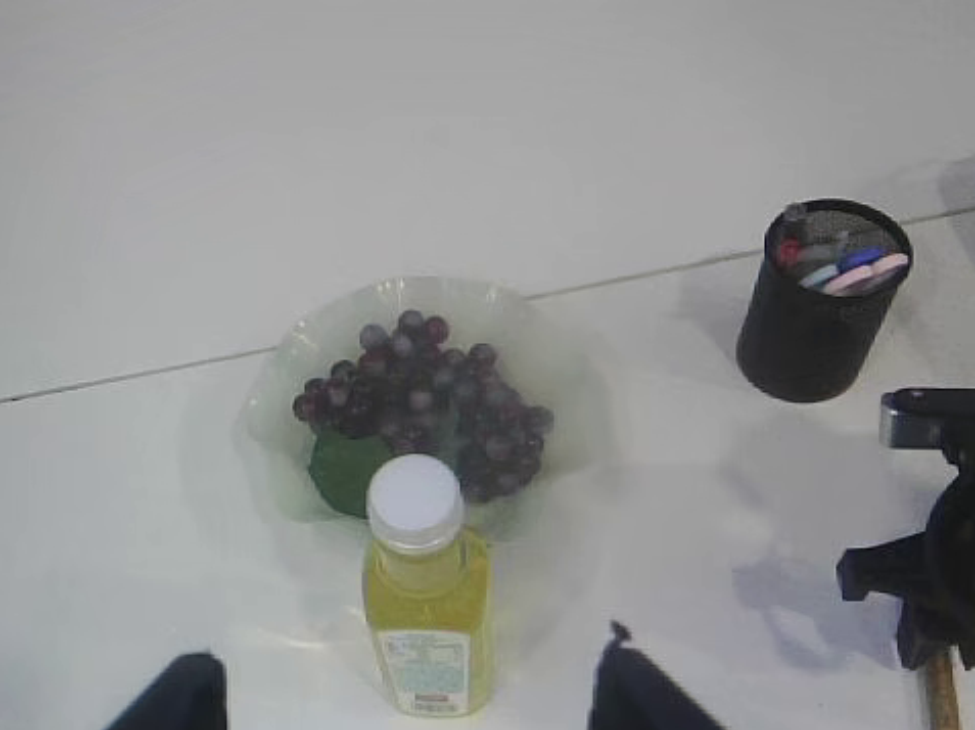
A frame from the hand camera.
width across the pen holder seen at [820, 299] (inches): 3
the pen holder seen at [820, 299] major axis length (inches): 5
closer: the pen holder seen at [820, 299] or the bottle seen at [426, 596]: bottle
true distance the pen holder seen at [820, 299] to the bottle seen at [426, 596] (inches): 12
